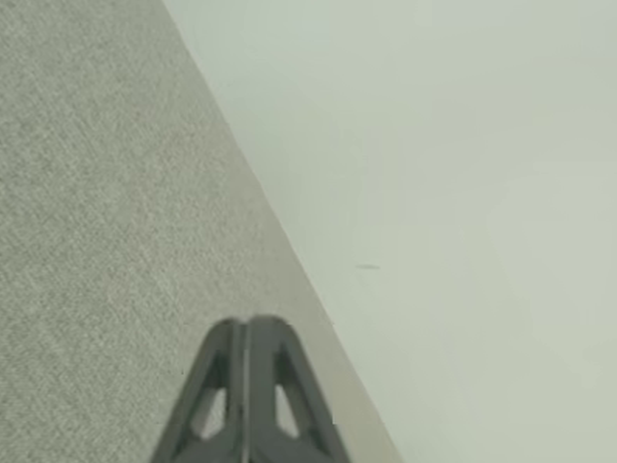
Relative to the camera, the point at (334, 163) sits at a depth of 24.7 inches.
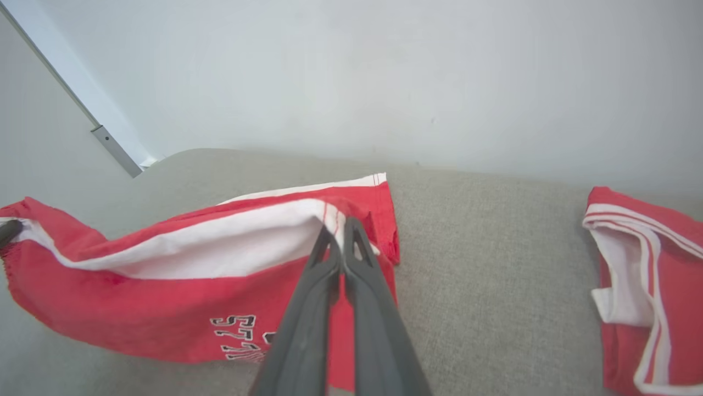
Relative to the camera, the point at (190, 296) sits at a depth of 5.7 inches.
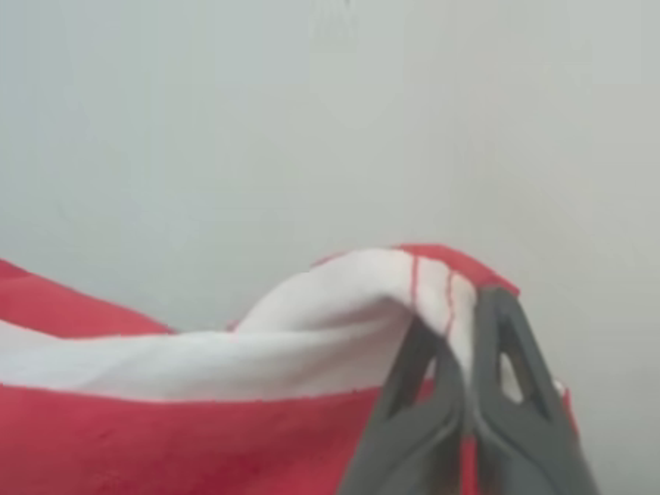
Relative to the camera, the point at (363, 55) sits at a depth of 19.6 inches.
